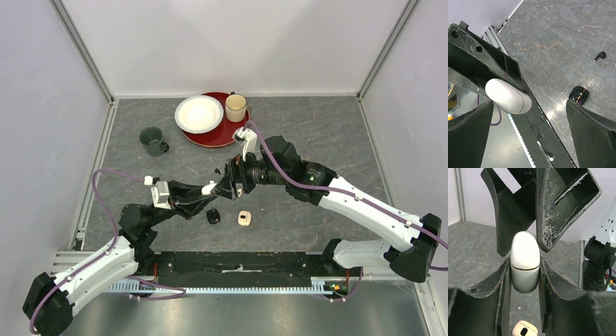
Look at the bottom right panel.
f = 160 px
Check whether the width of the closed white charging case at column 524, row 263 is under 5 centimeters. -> yep
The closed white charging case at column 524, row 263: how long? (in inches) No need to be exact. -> 2 inches
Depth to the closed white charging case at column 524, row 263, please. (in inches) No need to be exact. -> 4 inches
